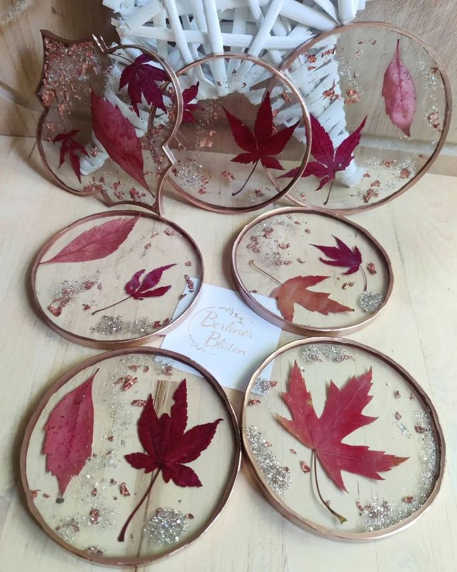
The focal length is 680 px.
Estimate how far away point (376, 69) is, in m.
0.335
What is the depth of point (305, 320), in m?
0.334
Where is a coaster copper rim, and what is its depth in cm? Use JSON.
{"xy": [61, 384], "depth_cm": 30.7}
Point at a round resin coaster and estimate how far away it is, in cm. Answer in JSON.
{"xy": [130, 456], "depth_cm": 29.1}
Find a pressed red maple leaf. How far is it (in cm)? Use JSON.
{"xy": [169, 445], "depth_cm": 29.3}
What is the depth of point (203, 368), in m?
0.312
